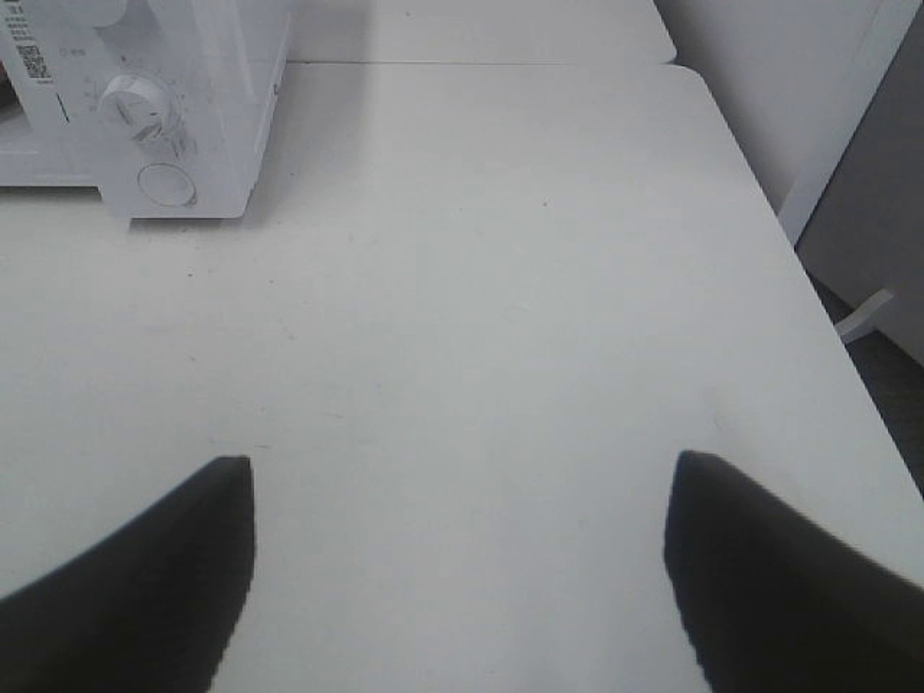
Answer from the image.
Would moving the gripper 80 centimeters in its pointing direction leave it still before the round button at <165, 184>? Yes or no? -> No
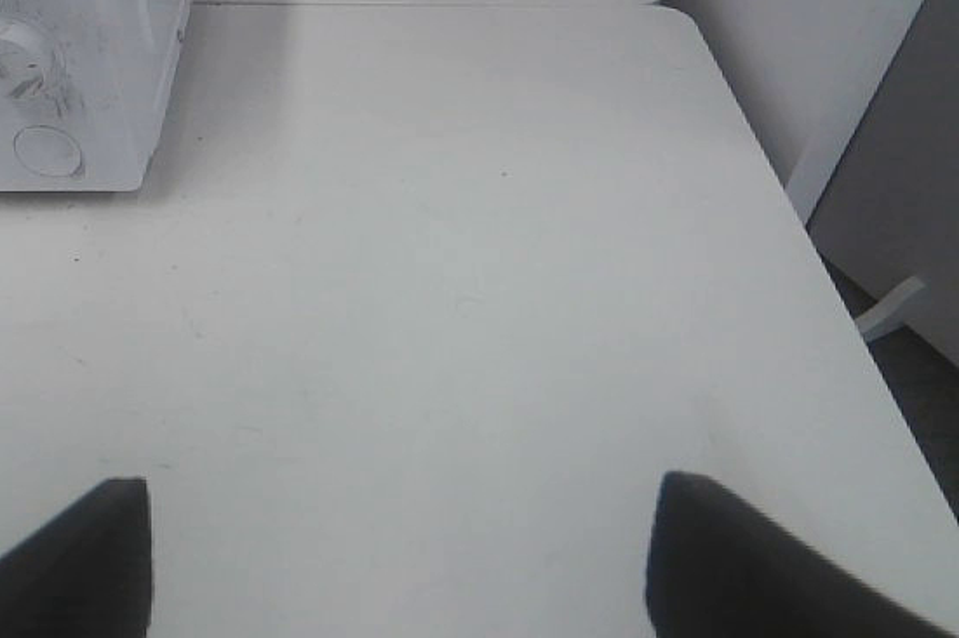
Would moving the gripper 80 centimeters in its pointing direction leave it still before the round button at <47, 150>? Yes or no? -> No
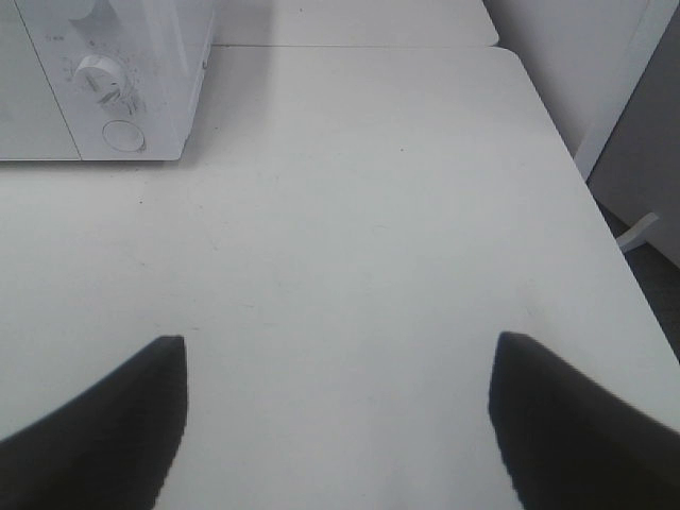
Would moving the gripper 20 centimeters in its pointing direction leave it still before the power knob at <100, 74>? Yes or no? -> Yes
